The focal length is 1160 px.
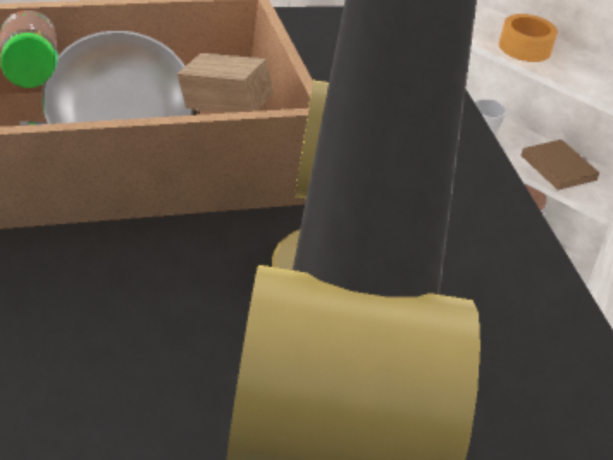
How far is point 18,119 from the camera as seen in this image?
1325 millimetres

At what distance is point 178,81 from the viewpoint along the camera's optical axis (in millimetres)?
1302

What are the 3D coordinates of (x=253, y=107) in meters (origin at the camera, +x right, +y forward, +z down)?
(-0.056, 1.230, -0.130)

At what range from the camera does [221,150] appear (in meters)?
1.197

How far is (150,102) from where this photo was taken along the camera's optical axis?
1310mm

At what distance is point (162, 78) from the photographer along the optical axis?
1.311 metres

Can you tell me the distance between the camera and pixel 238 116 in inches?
46.52

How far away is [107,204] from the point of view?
119.9cm

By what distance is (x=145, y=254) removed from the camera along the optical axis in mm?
1180

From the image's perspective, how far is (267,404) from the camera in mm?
583

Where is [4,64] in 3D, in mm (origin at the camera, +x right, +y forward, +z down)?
(-321, 1199, -175)

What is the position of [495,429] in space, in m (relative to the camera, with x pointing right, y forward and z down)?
(0.166, 1.066, 0.177)
